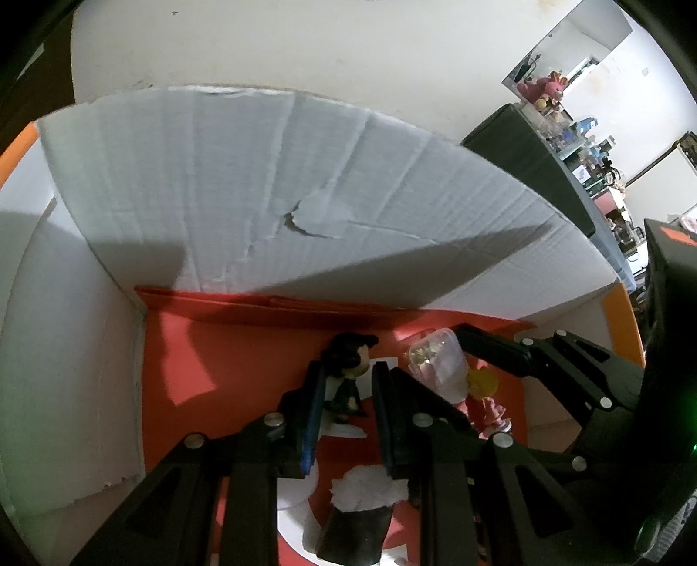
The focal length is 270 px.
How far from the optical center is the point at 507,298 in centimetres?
13.2

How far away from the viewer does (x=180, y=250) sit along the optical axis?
7.1 centimetres

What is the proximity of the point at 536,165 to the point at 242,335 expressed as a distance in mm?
1006

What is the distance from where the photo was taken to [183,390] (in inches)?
3.99

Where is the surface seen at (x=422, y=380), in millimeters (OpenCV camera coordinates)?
(40, 43, 139)

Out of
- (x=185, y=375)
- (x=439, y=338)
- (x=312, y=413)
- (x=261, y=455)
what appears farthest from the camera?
(x=439, y=338)

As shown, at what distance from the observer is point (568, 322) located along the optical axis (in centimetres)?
15.3

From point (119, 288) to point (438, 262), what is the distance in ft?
0.424

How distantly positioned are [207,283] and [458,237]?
9.2 cm

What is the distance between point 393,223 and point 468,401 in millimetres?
136

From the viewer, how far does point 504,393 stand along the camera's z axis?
6.64 inches

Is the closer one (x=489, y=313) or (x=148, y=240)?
(x=148, y=240)

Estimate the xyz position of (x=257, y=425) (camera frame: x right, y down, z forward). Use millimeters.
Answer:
(-28, 38, 72)

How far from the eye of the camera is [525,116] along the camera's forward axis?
704 mm

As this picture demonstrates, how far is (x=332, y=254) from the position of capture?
8.6 centimetres

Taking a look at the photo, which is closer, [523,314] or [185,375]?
[185,375]

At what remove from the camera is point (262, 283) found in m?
0.097

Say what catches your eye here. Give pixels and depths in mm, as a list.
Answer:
- cardboard box [304, 183]: 58 mm
